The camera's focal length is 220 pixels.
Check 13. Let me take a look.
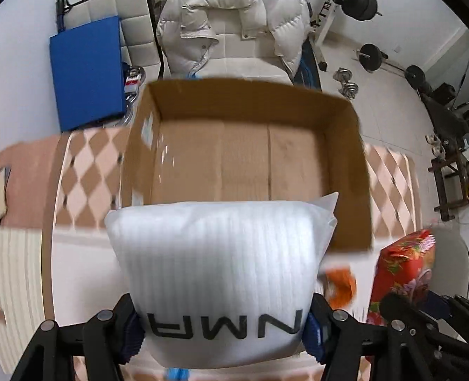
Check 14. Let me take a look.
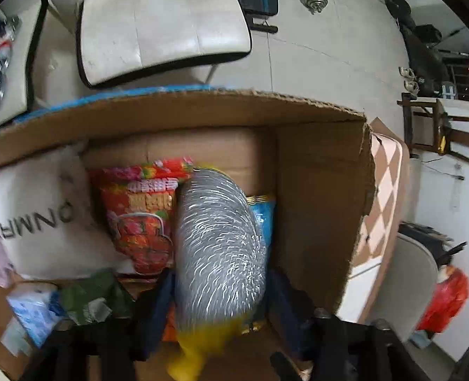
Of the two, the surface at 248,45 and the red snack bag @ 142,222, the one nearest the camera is the red snack bag @ 142,222.
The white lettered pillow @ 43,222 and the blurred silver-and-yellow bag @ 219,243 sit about 0.131 m from each other.
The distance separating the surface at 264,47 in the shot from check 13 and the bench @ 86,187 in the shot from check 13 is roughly 0.855 m.
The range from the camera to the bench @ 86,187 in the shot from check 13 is 0.344 m.
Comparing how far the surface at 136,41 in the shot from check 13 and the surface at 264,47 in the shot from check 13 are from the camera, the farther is the surface at 264,47 in the shot from check 13.
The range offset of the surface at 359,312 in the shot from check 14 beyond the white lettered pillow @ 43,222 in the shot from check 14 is 0.316 m.
